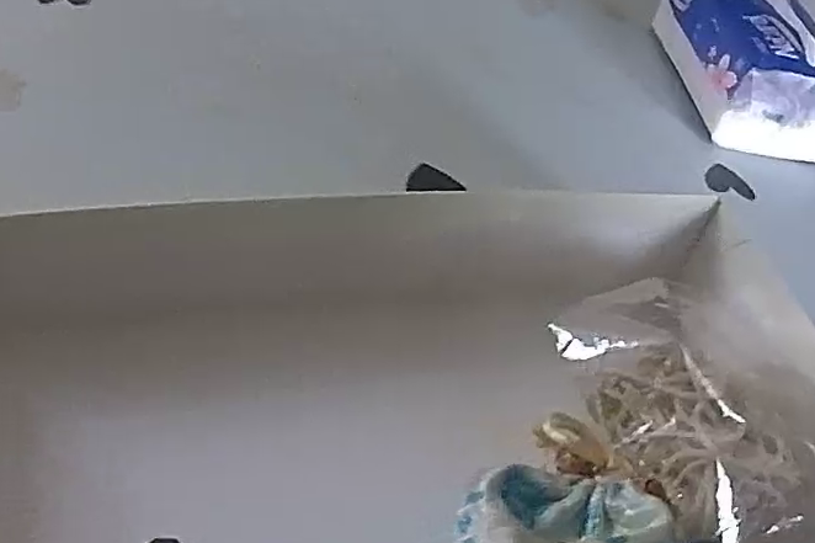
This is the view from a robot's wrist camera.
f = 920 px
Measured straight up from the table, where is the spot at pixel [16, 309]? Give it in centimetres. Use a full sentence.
Relative to the table, the height of the spot at pixel [16, 309] is 1.6 cm.
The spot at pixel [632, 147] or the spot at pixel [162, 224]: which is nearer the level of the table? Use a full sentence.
Of the spot at pixel [632, 147] and the spot at pixel [162, 224], the spot at pixel [632, 147] is lower.
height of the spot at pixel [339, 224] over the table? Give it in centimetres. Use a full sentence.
Relative to the table, the height of the spot at pixel [339, 224] is 4.1 cm.
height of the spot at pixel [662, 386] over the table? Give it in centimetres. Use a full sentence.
The spot at pixel [662, 386] is 3.7 cm above the table.
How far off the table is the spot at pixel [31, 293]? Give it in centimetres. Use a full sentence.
Relative to the table, the height of the spot at pixel [31, 293] is 2.1 cm.
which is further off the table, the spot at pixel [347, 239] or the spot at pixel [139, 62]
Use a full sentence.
Of the spot at pixel [347, 239] and the spot at pixel [139, 62], the spot at pixel [347, 239] is higher.
